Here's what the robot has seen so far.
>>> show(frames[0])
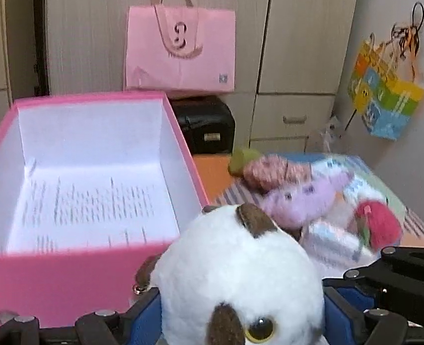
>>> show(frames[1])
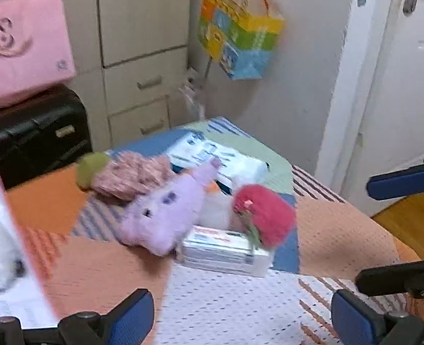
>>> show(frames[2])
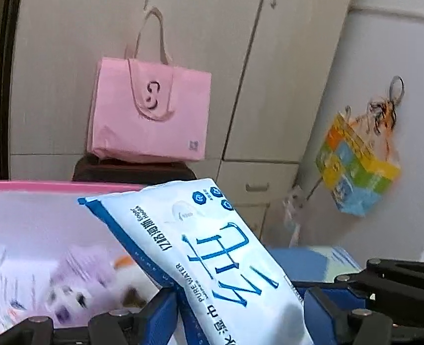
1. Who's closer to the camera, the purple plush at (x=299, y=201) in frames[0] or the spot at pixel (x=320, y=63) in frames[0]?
The purple plush at (x=299, y=201) in frames[0]
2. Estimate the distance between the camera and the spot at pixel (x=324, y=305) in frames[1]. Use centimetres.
31.4 cm
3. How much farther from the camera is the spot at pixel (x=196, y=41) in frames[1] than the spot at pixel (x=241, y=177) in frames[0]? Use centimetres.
77.0 cm
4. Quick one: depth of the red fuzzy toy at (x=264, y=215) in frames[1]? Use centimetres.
30.6 cm
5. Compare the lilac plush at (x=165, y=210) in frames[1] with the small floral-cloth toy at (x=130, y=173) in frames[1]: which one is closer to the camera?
The lilac plush
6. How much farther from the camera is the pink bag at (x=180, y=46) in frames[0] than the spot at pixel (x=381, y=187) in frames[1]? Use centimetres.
80.6 cm
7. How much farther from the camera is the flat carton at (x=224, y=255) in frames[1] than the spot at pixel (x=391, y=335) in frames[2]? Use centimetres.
24.0 cm
